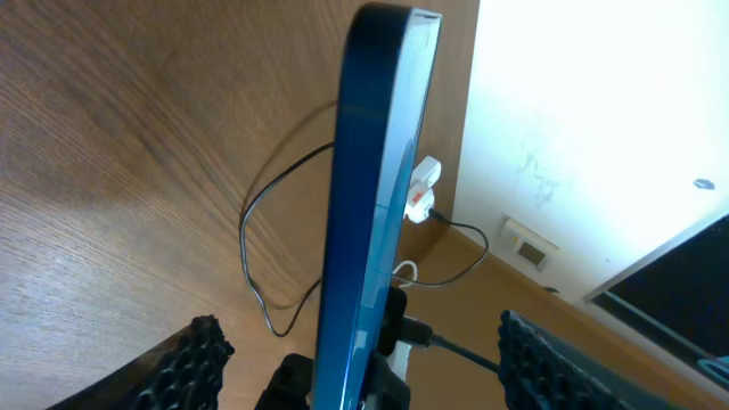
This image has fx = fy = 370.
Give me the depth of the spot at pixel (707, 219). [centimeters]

Roughly 47.5 cm.

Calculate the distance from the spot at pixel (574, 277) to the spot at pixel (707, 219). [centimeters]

Best guess: 36.7 cm.

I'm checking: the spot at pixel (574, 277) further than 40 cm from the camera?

yes

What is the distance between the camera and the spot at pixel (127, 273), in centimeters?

That's 29.4 cm.

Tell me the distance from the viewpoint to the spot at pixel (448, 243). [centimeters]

That's 107.6 cm.

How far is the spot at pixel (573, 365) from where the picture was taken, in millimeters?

Roughly 66 mm.

